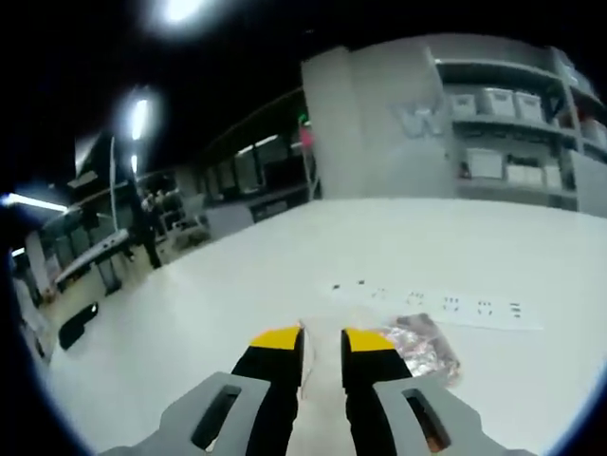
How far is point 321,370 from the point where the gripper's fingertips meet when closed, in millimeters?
67

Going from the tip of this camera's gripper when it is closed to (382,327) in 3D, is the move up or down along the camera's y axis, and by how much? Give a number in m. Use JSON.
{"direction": "down", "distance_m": 0.038}

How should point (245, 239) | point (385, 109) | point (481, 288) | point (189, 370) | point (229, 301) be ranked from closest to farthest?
point (189, 370)
point (481, 288)
point (229, 301)
point (245, 239)
point (385, 109)

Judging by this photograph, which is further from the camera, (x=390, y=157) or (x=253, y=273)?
(x=390, y=157)

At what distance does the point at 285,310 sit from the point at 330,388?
0.12 meters

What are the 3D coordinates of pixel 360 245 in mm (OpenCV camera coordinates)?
(88, 19, 385)

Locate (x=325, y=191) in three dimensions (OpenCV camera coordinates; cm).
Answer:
(13.7, -59.7, 266.3)

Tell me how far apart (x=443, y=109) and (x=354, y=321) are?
7.112ft

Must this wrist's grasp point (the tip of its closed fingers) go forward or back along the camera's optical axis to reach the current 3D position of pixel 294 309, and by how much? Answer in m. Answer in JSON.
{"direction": "forward", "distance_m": 0.112}

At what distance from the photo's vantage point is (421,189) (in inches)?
79.65

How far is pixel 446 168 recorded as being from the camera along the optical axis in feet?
5.90

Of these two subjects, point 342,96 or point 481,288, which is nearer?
point 481,288

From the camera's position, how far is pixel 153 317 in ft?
0.78

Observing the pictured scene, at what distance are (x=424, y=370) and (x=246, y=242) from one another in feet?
1.67

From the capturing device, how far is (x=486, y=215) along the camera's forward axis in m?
0.40

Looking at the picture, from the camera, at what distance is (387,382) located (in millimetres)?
55

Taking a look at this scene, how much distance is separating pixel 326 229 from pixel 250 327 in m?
0.34

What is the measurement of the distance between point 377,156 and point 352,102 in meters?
0.79

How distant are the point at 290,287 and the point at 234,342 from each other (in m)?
0.12

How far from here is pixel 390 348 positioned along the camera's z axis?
0.08 m

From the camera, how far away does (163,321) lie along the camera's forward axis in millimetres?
230

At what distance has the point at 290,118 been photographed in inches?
115.75

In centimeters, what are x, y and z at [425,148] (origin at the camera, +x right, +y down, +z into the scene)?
(122.4, -97.3, 185.5)

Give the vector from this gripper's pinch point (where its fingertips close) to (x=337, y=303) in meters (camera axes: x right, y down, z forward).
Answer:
(0.015, 0.027, 0.108)

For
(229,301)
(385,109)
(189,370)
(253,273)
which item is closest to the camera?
(189,370)

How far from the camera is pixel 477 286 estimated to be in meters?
0.19

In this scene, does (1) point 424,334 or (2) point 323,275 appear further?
(2) point 323,275
